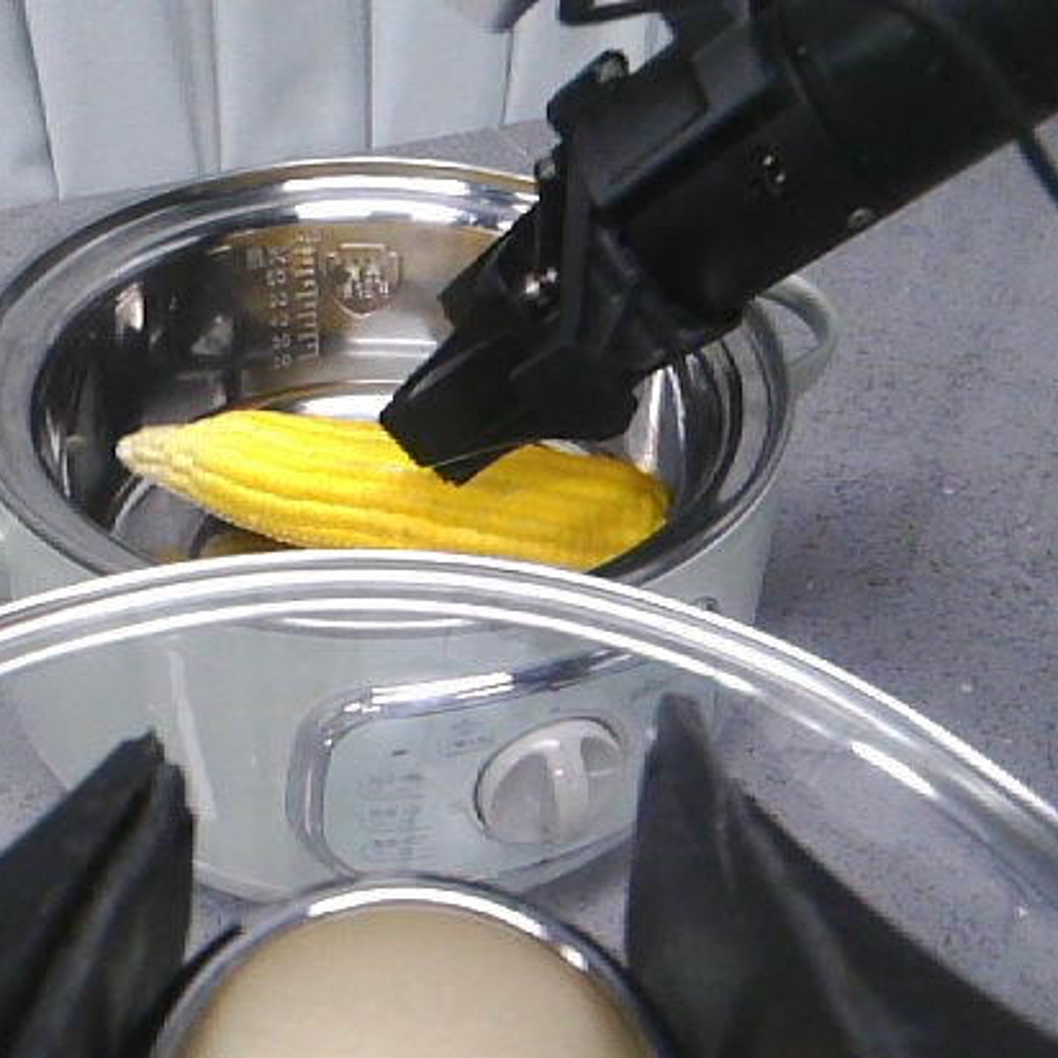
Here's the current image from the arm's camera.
(1) What is the distance between the corn at x=309, y=481 and the knob at x=548, y=784, measured point to point?
Solution: 11.6 cm
(2) What's the actual width across the knob?
Solution: 3.6 cm
(3) What is the distance between the camera and the pot at x=273, y=283?
Solution: 45.0 cm
